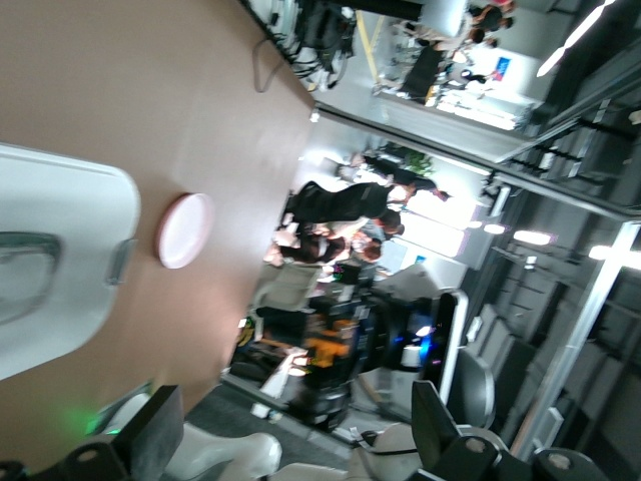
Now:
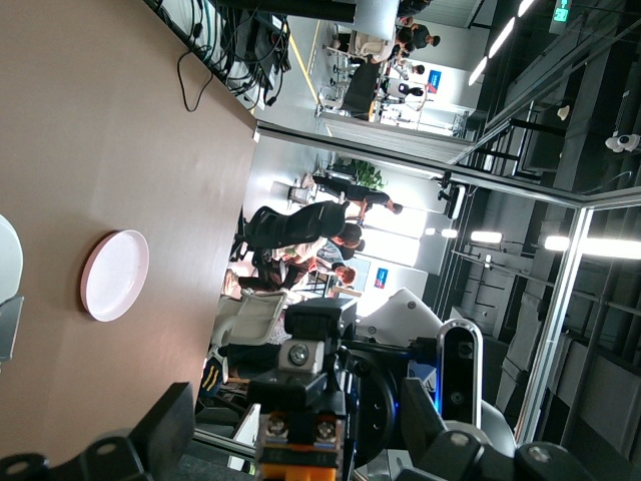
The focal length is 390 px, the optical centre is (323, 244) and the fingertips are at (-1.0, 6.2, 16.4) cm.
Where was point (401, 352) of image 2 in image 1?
[405, 304]
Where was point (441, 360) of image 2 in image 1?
[434, 314]
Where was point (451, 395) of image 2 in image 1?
[436, 338]
